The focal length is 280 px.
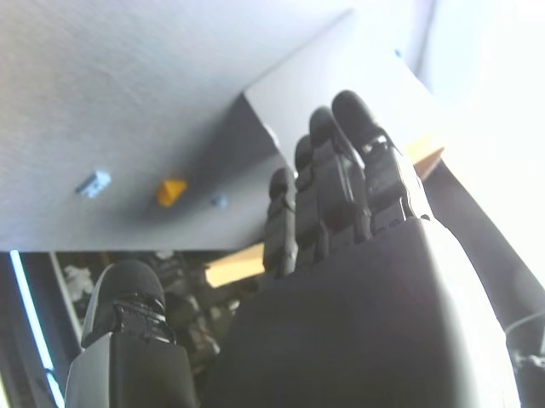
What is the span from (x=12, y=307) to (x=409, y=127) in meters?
0.681

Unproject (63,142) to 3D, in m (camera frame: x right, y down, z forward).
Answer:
(-0.203, -0.067, 0.246)

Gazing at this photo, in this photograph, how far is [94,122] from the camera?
0.803 feet

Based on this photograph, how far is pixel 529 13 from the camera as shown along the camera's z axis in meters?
0.267

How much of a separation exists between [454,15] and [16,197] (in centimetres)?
52.5

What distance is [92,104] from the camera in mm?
228

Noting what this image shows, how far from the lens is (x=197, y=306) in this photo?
7.641 feet

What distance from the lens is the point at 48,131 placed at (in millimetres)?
230

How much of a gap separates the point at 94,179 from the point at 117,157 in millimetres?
34

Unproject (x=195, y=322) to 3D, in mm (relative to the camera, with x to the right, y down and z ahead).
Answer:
(-796, 877, 2324)

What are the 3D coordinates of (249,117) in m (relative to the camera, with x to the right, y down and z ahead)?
(-0.052, -0.124, 0.348)

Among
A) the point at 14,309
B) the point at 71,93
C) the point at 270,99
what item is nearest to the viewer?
the point at 71,93

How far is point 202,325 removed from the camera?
2.311 m

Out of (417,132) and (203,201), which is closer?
(417,132)

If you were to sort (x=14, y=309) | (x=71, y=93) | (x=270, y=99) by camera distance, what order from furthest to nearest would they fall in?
(x=14, y=309) → (x=270, y=99) → (x=71, y=93)

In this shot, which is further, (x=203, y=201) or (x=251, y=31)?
(x=203, y=201)

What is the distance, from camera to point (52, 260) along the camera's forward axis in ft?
1.981

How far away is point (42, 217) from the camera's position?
317mm

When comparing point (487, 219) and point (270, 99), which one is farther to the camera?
point (487, 219)

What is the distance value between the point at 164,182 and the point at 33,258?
42.3 centimetres

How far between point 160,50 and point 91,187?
172 mm

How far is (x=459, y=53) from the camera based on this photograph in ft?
1.210

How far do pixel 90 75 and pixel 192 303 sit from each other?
2.381 m
